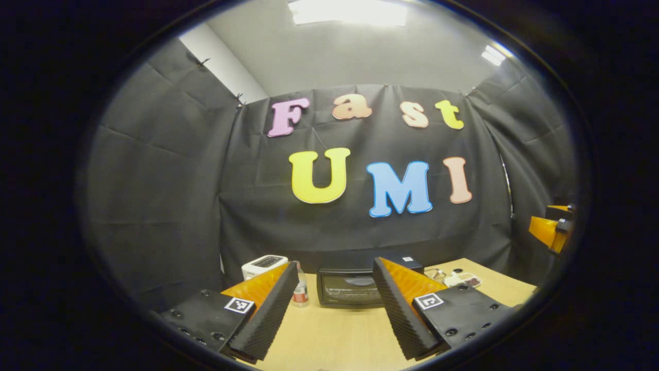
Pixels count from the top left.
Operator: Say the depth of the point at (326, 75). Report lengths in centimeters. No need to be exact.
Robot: around 157 cm
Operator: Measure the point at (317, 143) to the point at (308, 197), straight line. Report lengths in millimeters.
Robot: around 375 mm
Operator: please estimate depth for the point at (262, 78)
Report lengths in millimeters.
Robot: around 1622 mm
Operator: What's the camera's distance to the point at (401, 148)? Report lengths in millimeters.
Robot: around 884 mm
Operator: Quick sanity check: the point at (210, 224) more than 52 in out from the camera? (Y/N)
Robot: N
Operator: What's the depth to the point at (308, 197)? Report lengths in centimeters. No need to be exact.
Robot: around 87 cm
